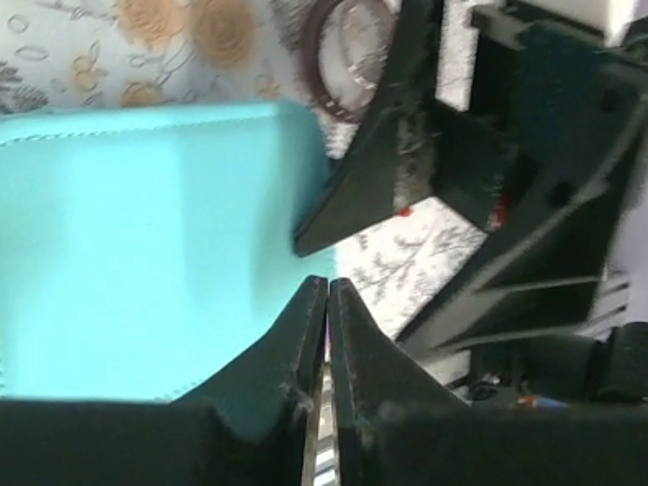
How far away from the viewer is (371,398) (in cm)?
8.1

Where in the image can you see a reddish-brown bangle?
[340,55]

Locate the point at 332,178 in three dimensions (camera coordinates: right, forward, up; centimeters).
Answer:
(0.3, 27.1, 2.8)

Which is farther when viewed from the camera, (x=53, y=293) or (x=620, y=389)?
(x=620, y=389)

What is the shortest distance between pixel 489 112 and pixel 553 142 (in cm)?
4.4

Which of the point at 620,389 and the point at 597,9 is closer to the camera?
the point at 597,9

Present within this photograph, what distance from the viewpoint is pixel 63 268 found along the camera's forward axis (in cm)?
20.1

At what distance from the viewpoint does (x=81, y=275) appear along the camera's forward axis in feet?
0.67

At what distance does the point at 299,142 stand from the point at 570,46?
11.2 centimetres

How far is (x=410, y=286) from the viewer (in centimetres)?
44.6

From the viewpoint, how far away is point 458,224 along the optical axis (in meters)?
0.48

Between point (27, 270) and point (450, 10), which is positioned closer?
point (27, 270)

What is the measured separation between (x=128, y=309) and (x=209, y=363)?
0.04m

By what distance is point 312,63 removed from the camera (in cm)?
33.7

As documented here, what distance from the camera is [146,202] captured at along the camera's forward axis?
21.9cm

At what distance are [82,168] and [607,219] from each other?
175mm

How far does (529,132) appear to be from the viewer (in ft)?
0.79

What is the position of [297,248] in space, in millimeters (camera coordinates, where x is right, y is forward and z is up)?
(-11, 273, -2)
